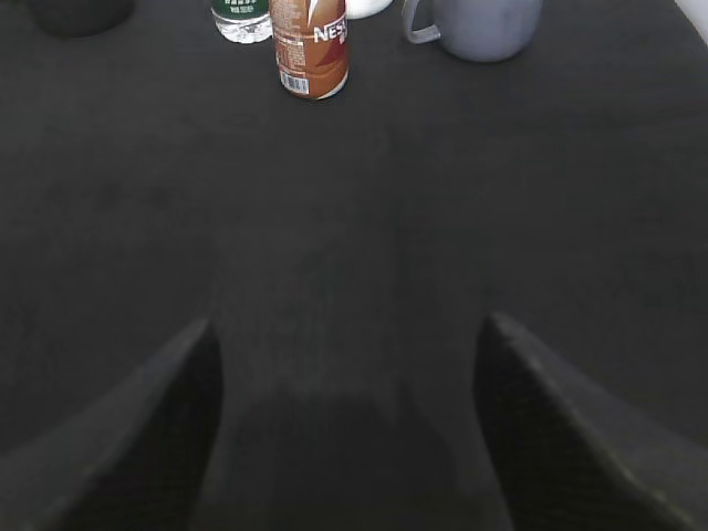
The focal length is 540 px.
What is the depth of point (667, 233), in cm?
29.5
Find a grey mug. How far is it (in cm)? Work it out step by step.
Pixel: (478, 24)
Edges: (404, 30), (534, 30)
Size in the image = 534 - 404 = 130 px
Real size ~ 9.2 cm
Depth = focal length * real size / size in the image = 540 * 9.2 / 130 = 38.2 cm
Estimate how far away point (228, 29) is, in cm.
42.0
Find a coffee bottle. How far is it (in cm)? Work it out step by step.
Pixel: (311, 47)
Edges: (276, 51), (347, 46)
Size in the image = sqrt((347 - 276)**2 + (51 - 46)**2) = 71 px
Real size ~ 4.6 cm
Depth = focal length * real size / size in the image = 540 * 4.6 / 71 = 35.0 cm
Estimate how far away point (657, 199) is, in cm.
31.0
